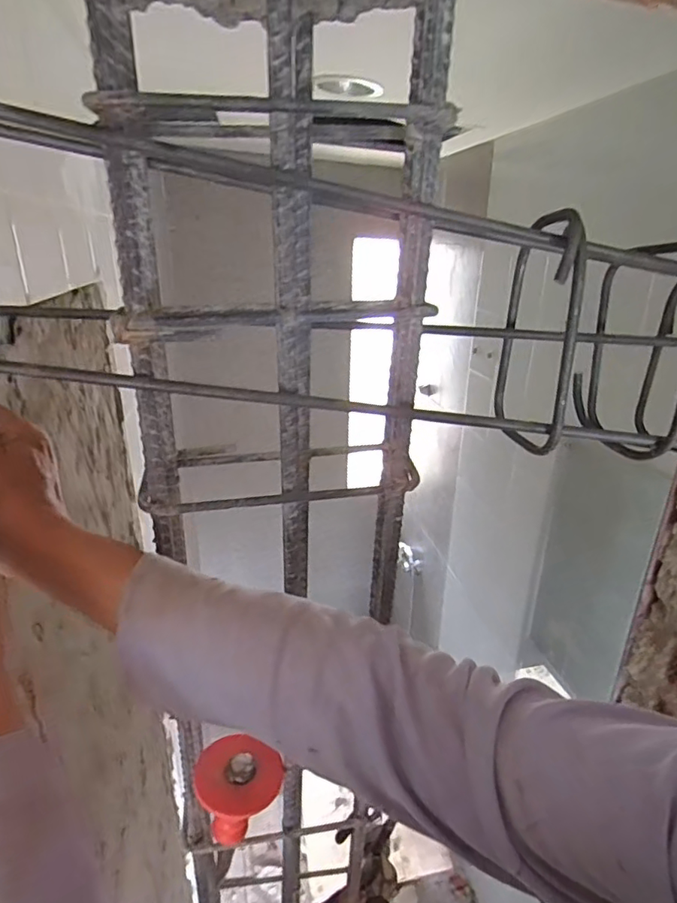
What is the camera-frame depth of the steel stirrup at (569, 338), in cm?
40.0
